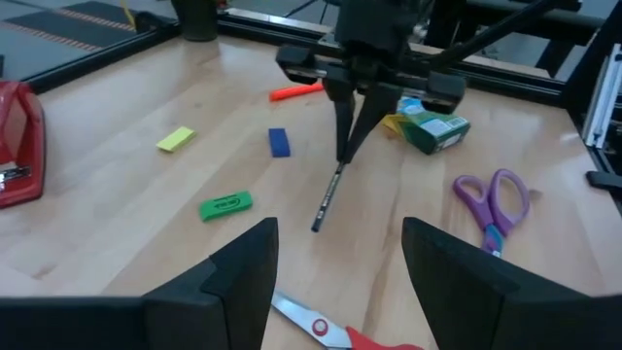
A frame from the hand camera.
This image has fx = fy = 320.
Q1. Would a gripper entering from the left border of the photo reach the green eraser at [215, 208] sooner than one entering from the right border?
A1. yes

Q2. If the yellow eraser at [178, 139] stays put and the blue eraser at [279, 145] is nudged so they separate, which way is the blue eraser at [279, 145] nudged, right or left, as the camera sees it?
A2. right

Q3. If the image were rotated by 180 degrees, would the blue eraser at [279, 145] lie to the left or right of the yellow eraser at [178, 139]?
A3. left

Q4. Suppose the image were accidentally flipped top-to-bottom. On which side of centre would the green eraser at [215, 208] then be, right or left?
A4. left

